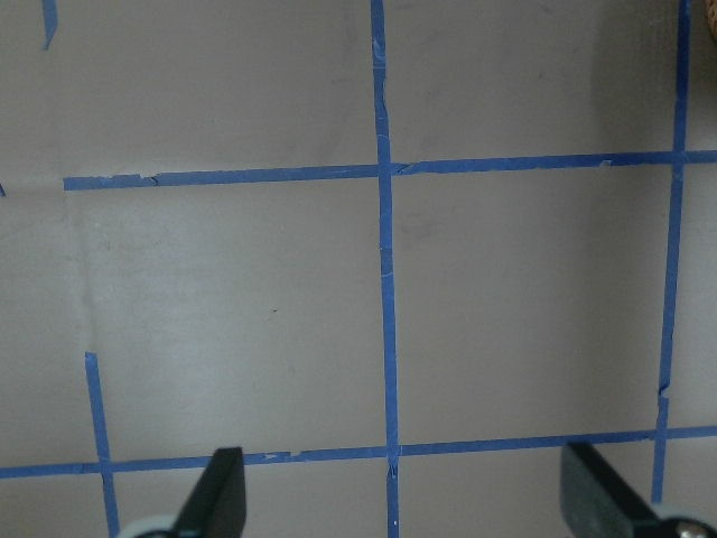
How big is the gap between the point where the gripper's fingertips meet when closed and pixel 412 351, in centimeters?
27.8

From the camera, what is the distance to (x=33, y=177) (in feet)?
1.32

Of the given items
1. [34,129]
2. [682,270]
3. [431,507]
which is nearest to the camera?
[34,129]

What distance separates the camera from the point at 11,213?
406mm

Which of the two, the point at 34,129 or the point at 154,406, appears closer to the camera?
the point at 34,129

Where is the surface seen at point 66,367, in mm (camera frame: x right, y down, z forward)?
(-243, 81, 429)

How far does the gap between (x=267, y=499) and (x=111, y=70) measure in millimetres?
372

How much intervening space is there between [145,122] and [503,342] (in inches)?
13.21

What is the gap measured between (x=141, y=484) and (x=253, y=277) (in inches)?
8.22

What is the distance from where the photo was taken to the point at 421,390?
0.44m

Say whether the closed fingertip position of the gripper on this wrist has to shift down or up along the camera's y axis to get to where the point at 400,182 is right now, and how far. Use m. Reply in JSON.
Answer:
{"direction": "up", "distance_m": 0.126}

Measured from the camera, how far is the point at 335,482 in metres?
0.46

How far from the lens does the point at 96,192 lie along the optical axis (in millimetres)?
405

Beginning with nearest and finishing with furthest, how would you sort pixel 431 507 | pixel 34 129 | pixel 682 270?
pixel 34 129, pixel 682 270, pixel 431 507

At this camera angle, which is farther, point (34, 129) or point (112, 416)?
point (112, 416)

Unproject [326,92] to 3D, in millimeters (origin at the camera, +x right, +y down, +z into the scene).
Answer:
(-26, -135, 398)

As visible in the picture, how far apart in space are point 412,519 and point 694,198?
0.36 meters

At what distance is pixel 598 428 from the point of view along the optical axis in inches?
17.92

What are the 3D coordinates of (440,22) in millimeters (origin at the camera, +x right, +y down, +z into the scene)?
(60, -185, 392)

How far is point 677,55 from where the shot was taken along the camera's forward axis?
402 mm

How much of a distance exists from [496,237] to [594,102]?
0.13 m

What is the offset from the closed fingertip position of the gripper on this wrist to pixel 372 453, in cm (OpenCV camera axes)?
(-0.2, 10.2, 29.1)

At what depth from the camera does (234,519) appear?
0.13 meters

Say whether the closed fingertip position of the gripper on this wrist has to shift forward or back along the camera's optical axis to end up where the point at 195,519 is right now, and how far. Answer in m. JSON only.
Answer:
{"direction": "back", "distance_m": 0.050}

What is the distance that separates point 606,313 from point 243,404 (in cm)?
31.4

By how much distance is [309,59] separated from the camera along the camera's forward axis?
39.3cm

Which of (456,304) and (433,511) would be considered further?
(433,511)
